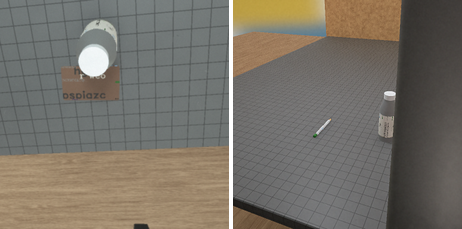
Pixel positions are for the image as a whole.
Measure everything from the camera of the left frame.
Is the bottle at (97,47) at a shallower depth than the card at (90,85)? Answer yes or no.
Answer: yes
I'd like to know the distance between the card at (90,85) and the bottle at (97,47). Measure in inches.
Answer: 6.4 in
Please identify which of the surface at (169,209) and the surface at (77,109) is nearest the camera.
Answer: the surface at (77,109)
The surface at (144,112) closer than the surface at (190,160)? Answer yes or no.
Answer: yes
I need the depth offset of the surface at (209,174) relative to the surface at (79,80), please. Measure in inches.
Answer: 36.8 in
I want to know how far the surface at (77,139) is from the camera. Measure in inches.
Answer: 19.8 in
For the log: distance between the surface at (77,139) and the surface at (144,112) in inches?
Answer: 4.6 in
